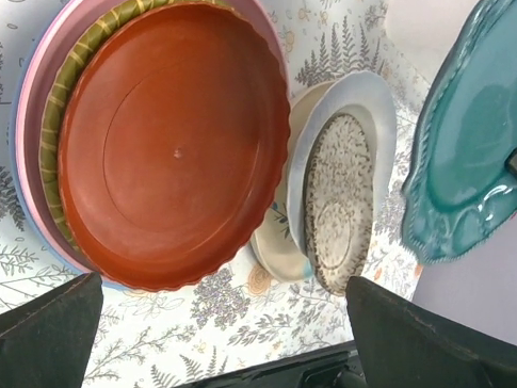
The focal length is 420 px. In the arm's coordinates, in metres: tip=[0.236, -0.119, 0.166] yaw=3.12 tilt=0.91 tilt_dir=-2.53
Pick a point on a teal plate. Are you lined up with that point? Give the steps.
Teal plate: pixel (502, 96)
Going straight down, the gripper lands at: (75, 211)
Error right in the image ~ 0.212 m
Error up in the image ~ 0.056 m
Image right, in the arm's axes = (cos(yaw), sin(yaw)) = (cos(3.12), sin(3.12)) = (-1.000, 0.022)
Image up, in the arm's axes = (-sin(yaw), cos(yaw)) = (-0.022, -1.000)
Move = error right * image right + error up * image up = 0.212 * (-1.000, 0.022) + 0.056 * (-0.022, -1.000) = (-0.213, -0.051) m
Goal = tip + move = (0.236, -0.119) + (-0.213, -0.051) = (0.023, -0.170) m
Length of the move = sqrt((-0.213)**2 + (-0.051)**2) = 0.219 m
Lined up (within 0.02 m)? 0.219 >= 0.02, so no
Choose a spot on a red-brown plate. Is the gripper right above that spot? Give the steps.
Red-brown plate: pixel (175, 133)
Going straight down, the gripper lands at: (75, 211)
Error right in the image ~ 0.072 m
Error up in the image ~ 0.032 m
Image right, in the arm's axes = (cos(yaw), sin(yaw)) = (cos(3.12), sin(3.12)) = (-1.000, 0.022)
Image up, in the arm's axes = (-sin(yaw), cos(yaw)) = (-0.022, -1.000)
Move = error right * image right + error up * image up = 0.072 * (-1.000, 0.022) + 0.032 * (-0.022, -1.000) = (-0.073, -0.030) m
Goal = tip + move = (0.236, -0.119) + (-0.073, -0.030) = (0.163, -0.149) m
Length of the move = sqrt((-0.073)**2 + (-0.030)**2) = 0.079 m
Lined up (within 0.02 m)? 0.079 >= 0.02, so no
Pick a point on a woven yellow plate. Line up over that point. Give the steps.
Woven yellow plate: pixel (82, 52)
Going straight down, the gripper lands at: (75, 211)
Error right in the image ~ 0.012 m
Error up in the image ~ 0.077 m
Image right, in the arm's axes = (cos(yaw), sin(yaw)) = (cos(3.12), sin(3.12)) = (-1.000, 0.022)
Image up, in the arm's axes = (-sin(yaw), cos(yaw)) = (-0.022, -1.000)
Move = error right * image right + error up * image up = 0.012 * (-1.000, 0.022) + 0.077 * (-0.022, -1.000) = (-0.014, -0.077) m
Goal = tip + move = (0.236, -0.119) + (-0.014, -0.077) = (0.222, -0.196) m
Length of the move = sqrt((-0.014)**2 + (-0.077)**2) = 0.078 m
Lined up already (within 0.02 m)? 0.078 >= 0.02, so no
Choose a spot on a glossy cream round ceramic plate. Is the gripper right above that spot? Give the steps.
Glossy cream round ceramic plate: pixel (274, 247)
Going straight down, the gripper lands at: (75, 211)
Error right in the image ~ 0.208 m
Error up in the image ~ -0.096 m
Image right, in the arm's axes = (cos(yaw), sin(yaw)) = (cos(3.12), sin(3.12)) = (-1.000, 0.022)
Image up, in the arm's axes = (-sin(yaw), cos(yaw)) = (-0.022, -1.000)
Move = error right * image right + error up * image up = 0.208 * (-1.000, 0.022) + (-0.096) * (-0.022, -1.000) = (-0.206, 0.101) m
Goal = tip + move = (0.236, -0.119) + (-0.206, 0.101) = (0.030, -0.018) m
Length of the move = sqrt((-0.206)**2 + 0.101**2) = 0.229 m
Lined up (within 0.02 m)? 0.229 >= 0.02, so no
